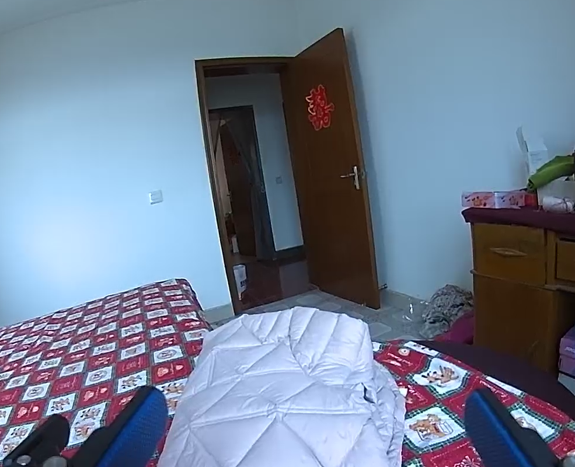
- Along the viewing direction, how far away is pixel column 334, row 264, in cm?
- About 277.9cm.
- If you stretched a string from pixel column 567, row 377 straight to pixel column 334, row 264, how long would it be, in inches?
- About 82.0in.
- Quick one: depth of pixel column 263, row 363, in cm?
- About 44.6cm.
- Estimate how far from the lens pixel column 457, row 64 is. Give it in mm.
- About 1481mm.
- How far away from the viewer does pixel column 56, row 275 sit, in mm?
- About 2131mm.
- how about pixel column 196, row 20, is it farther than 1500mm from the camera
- Yes.
